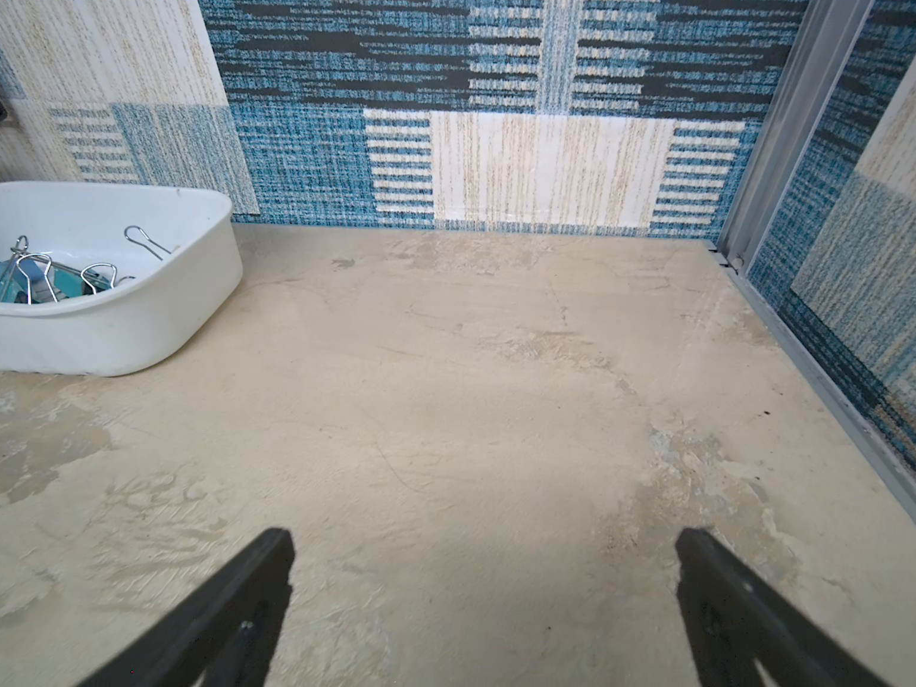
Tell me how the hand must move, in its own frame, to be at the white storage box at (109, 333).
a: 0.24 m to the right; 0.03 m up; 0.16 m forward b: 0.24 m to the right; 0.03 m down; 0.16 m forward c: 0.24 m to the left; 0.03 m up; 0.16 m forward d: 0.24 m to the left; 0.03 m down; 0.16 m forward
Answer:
d
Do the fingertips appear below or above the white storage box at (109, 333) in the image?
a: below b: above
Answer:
a
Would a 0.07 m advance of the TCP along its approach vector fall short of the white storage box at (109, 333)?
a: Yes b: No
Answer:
a
